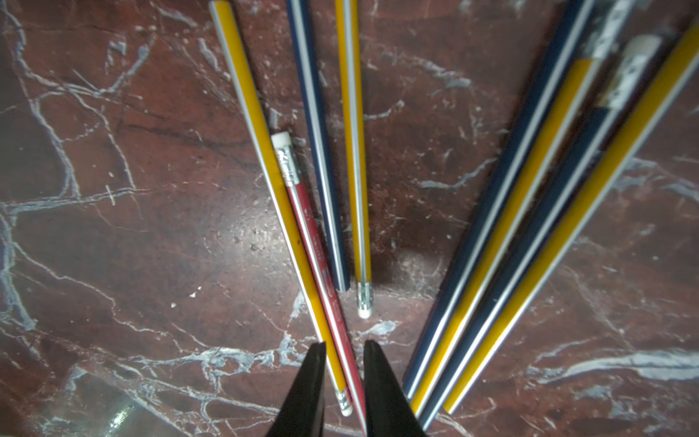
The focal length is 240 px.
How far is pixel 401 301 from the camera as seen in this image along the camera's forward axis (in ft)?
0.393

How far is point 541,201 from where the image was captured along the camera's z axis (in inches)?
3.78

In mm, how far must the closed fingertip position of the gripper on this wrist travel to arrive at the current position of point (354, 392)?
59

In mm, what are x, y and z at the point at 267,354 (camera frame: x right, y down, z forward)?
(-44, 74, 141)

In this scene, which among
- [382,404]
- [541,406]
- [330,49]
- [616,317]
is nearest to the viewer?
[382,404]

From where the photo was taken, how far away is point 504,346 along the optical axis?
0.401 ft

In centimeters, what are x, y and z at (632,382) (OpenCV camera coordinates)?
(14.2, 7.7, 12.0)

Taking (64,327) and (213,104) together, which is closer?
(213,104)

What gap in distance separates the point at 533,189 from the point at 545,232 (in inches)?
0.72

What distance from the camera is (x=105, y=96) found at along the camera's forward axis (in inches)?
4.01

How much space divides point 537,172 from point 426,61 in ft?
0.178

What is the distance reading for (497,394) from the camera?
133 mm

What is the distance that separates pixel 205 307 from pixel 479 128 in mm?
154

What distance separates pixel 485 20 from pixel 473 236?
7.1cm

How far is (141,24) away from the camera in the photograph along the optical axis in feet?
0.300

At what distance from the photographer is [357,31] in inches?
3.31

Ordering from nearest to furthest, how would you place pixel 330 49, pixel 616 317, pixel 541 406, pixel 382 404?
pixel 382 404 < pixel 330 49 < pixel 616 317 < pixel 541 406

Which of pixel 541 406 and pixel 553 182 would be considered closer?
pixel 553 182

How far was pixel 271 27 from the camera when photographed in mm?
88

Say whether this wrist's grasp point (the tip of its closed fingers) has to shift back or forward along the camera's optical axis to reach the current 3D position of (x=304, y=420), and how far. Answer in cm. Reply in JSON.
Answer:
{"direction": "back", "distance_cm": 3.5}

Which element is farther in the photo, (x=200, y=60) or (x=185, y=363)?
(x=185, y=363)

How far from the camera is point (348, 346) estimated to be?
0.418 feet

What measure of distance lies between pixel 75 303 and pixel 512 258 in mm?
234

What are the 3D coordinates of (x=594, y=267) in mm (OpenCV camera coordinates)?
(106, 21, 104)

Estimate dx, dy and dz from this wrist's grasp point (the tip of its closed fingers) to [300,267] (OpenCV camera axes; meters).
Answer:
(-0.020, -0.028, 0.017)

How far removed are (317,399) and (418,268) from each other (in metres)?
0.066

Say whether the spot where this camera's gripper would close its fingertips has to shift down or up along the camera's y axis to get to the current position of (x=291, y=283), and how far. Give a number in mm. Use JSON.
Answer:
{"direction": "up", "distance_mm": 19}
